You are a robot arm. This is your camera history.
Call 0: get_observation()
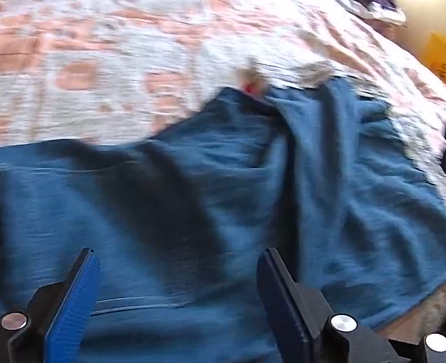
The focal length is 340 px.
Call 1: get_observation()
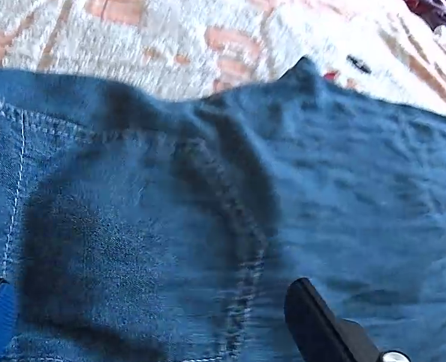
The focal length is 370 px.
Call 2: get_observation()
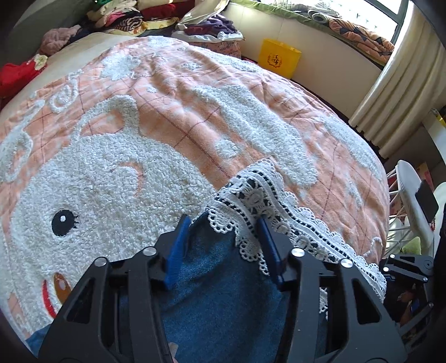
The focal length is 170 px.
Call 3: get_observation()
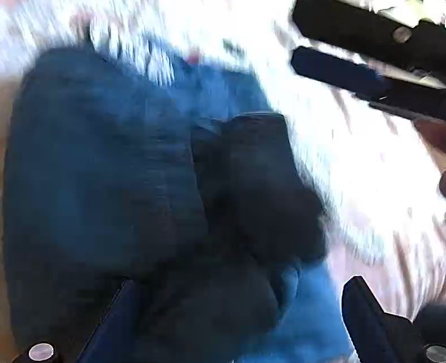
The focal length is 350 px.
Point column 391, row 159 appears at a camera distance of 43.4 cm.
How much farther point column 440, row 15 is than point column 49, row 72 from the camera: 147.5 cm.
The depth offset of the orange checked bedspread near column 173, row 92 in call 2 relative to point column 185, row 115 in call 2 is 2.8 cm.
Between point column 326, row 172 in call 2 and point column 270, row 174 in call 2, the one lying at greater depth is point column 326, row 172 in call 2.
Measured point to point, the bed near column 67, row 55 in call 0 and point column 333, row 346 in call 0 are 37.5 cm apart.
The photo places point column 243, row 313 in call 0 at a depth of 19.2 cm.
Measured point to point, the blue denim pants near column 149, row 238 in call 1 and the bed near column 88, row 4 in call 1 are 20.3 cm apart.
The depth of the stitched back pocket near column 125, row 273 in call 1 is 11.9 cm.
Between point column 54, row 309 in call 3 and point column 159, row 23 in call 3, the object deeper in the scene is point column 159, row 23 in call 3.
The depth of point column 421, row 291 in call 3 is 32.9 cm.
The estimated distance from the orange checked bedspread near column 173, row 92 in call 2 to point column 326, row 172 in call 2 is 21.3 cm.
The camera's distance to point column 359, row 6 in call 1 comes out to 50.3 cm.
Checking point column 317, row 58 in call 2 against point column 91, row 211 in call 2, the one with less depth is point column 91, row 211 in call 2.
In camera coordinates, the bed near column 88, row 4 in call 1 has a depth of 24.3 cm.
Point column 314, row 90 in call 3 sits 40.9 cm from the camera.
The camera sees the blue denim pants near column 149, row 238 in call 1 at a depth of 13.2 cm.
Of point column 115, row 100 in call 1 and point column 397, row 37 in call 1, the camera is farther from point column 397, row 37 in call 1.
